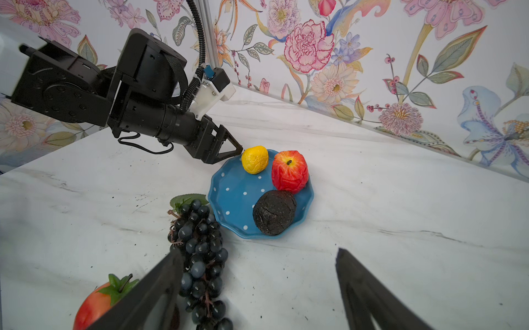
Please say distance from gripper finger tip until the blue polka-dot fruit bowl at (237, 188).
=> 280mm
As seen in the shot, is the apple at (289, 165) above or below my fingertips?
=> Above
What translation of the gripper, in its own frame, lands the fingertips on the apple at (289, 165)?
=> Right 51mm, then down 64mm, then forward 217mm
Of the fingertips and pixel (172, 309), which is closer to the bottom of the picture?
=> Pixel (172, 309)
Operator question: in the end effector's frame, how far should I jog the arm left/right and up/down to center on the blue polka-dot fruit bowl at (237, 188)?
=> Left 44mm, then down 129mm
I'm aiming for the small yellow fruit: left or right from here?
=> Left
